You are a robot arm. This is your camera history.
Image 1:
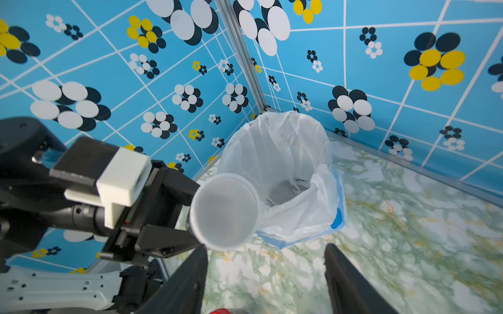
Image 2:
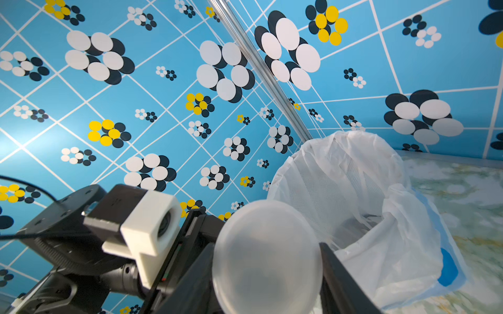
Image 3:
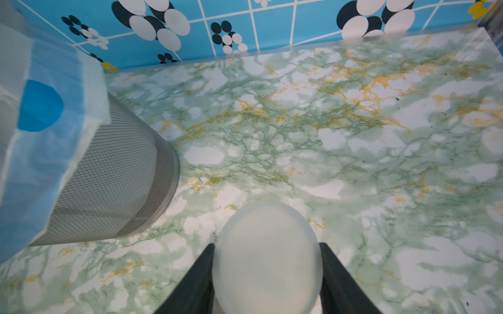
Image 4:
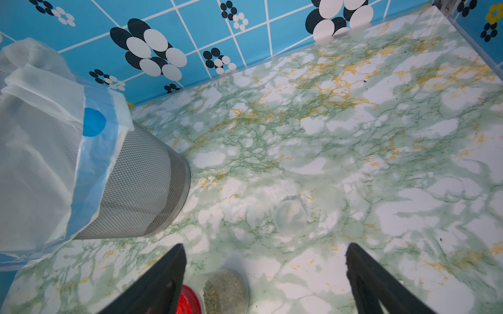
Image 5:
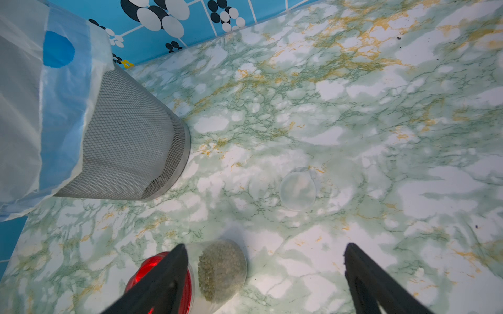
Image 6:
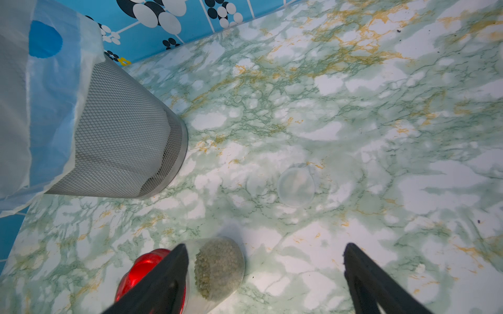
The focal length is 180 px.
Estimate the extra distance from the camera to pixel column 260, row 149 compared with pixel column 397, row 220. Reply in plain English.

Seen from the camera, pixel column 260, row 149 lies further off than pixel column 397, row 220 by about 0.090 metres.

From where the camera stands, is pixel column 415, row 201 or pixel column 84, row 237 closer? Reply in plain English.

Pixel column 415, row 201 and pixel column 84, row 237 differ in depth, and the closer of them is pixel column 415, row 201.

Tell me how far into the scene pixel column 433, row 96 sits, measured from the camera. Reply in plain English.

Along the camera's viewing axis, pixel column 433, row 96 is 0.255 metres out.

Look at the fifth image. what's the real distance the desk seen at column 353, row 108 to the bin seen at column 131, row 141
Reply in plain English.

Going straight from the desk seen at column 353, row 108 to the bin seen at column 131, row 141 covers 0.351 metres.

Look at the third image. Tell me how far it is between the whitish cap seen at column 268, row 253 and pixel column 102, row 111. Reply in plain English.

distance from the whitish cap seen at column 268, row 253 to pixel column 102, row 111 is roughly 0.152 metres

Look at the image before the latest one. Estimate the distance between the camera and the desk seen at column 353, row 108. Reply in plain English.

Measured from the camera, the desk seen at column 353, row 108 is 0.292 metres away.

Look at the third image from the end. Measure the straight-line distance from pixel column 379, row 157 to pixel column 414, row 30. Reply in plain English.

distance from pixel column 379, row 157 to pixel column 414, row 30 is roughly 0.314 metres

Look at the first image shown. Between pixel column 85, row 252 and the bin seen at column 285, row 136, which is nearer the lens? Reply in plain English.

Between the bin seen at column 285, row 136 and pixel column 85, row 252, the one more in the foreground is the bin seen at column 285, row 136.

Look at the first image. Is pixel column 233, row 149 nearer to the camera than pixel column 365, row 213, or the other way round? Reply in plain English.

Of pixel column 365, row 213 and pixel column 233, row 149, the camera is closer to pixel column 233, row 149.

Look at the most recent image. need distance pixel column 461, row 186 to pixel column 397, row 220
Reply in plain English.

The distance from pixel column 461, row 186 to pixel column 397, row 220 is 0.084 metres.

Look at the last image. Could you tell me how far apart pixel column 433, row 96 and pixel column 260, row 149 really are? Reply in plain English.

The 3D distance between pixel column 433, row 96 and pixel column 260, row 149 comes to 0.266 metres.

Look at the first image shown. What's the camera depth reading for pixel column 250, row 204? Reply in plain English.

The distance between the camera and pixel column 250, row 204 comes out to 0.145 metres.

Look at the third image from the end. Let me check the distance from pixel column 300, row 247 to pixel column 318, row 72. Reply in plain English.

Taking depth into account, pixel column 300, row 247 and pixel column 318, row 72 are 0.361 metres apart.

